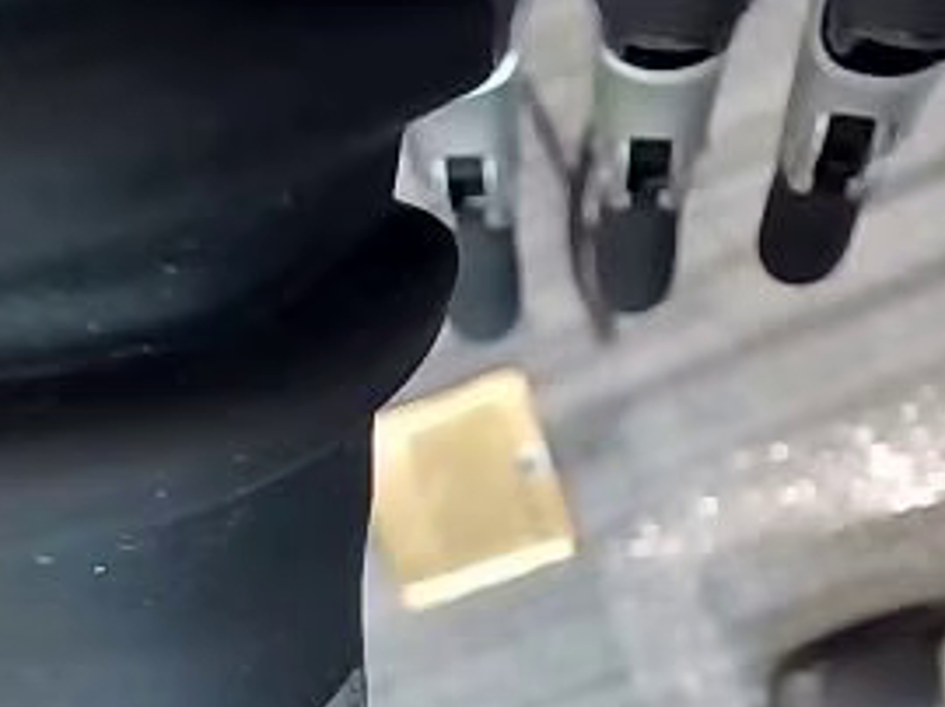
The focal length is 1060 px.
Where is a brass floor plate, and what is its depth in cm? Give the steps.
Position in the image: (467, 516)
Endpoints: (430, 396), (492, 582)
Size in pixels = √((492 - 430)² + (582 - 396)²) = 196 px
Real size ≈ 11.8 cm
Depth = focal length × real size / size in pixels = 1060 × 11.8 / 196 = 63.8 cm
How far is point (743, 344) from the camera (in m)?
0.617
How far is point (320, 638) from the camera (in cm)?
7.6
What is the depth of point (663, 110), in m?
0.145
